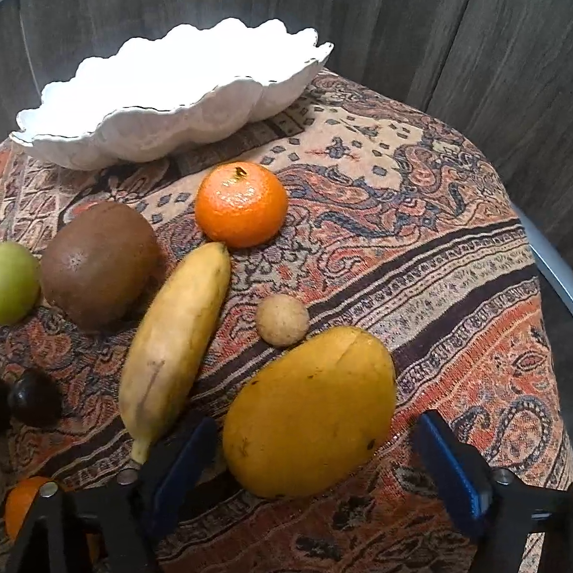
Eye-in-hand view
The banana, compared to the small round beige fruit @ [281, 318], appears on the left side in the image.
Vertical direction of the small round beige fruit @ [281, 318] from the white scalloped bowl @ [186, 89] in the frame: down
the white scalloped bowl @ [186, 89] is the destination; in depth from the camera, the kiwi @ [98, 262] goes farther
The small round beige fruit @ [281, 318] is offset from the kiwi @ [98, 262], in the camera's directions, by 0.072 m right, 0.022 m down and 0.025 m forward.
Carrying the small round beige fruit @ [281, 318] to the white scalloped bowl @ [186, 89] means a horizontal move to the left in the frame.
